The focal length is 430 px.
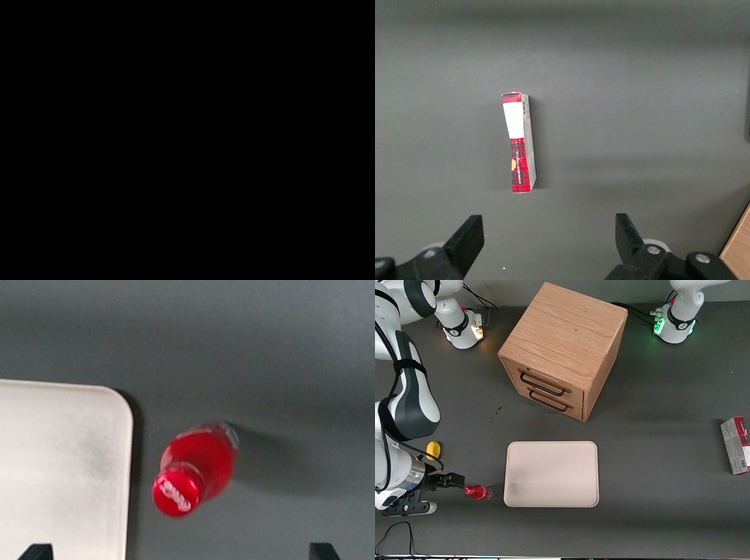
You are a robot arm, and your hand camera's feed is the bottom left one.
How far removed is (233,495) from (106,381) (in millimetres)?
168

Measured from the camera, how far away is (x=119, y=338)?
426 millimetres

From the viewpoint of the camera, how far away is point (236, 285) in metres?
0.406

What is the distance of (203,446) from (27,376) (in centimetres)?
23.5

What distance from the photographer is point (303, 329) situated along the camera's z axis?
0.401 m

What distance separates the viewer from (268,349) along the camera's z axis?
0.407m

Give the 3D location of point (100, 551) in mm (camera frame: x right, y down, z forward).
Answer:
(-88, 133, 445)

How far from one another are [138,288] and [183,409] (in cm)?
12.6

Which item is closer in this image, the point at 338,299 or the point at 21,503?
the point at 338,299

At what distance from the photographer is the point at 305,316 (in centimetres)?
40.0

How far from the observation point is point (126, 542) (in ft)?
1.445

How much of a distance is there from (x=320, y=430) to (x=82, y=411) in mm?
233

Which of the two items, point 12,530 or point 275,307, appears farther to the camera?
point 12,530

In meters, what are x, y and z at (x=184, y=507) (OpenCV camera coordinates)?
(-0.001, 0.048, 0.240)

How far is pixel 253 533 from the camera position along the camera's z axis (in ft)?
1.389

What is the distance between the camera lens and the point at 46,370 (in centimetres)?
43.8

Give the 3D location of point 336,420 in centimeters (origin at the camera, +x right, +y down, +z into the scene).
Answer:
(14.0, 0.0, 40.3)

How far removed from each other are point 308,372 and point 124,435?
18.7 centimetres

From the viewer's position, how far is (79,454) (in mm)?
440

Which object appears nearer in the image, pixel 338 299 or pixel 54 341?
pixel 338 299

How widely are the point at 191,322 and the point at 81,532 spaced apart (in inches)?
9.39
